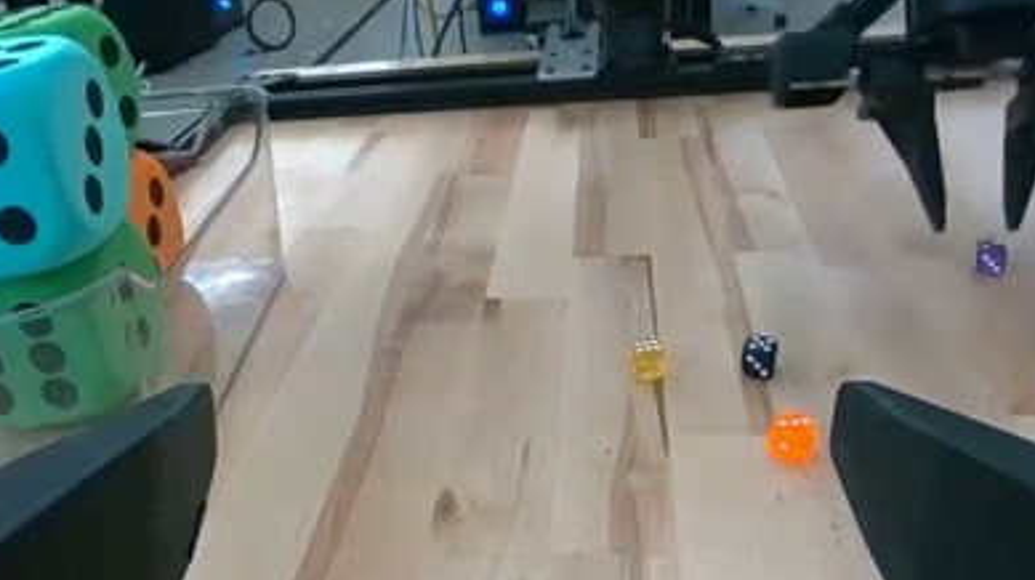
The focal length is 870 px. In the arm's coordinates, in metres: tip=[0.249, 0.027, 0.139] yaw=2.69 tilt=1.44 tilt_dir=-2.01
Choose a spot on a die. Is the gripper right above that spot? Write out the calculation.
Die: at (991, 256)
Spot straight below the gripper: below the picture
Gap right in the picture ≈ 0.240 m
Gap up in the picture ≈ 0.290 m
Picture right, in the arm's axes = (cos(yaw), sin(yaw)) = (cos(2.69), sin(2.69)) = (-0.900, 0.436)
Picture up, in the arm's axes = (-sin(yaw), cos(yaw)) = (-0.436, -0.900)
Move = gap right · picture right + gap up · picture up = 0.240 · (-0.900, 0.436) + 0.290 · (-0.436, -0.900) = (-0.342, -0.156) m
Goal = tip + move = (0.249, 0.027) + (-0.342, -0.156) = (-0.093, -0.129) m
Length of the move = √((-0.342)² + (-0.156)²) = 0.376 m
Lined up (within 0.02 m)? 0.376 ≥ 0.02, so no
